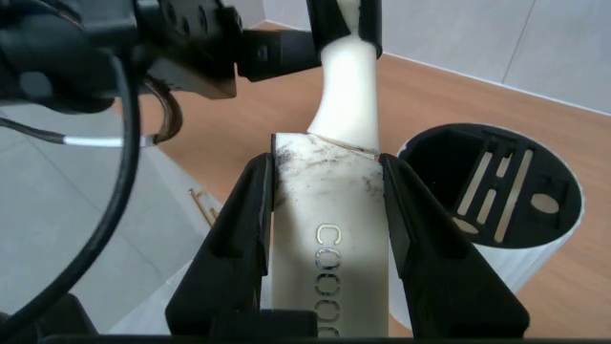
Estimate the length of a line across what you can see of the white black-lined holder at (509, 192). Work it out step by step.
Physical size ~ 13.6 cm
Edge pixels: (452, 124), (557, 249)
Size in pixels = sqrt((557 - 452)**2 + (249 - 124)**2) = 163 px
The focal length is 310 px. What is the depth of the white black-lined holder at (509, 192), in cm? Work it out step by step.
Depth = focal length * physical size / size in pixels = 310 * 13.6 / 163 = 25.9 cm
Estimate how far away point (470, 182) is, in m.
0.270
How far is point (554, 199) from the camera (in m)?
0.244
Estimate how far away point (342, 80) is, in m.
0.145
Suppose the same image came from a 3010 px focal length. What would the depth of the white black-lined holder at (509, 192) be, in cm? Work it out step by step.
Depth = focal length * physical size / size in pixels = 3010 * 13.6 / 163 = 251.1 cm
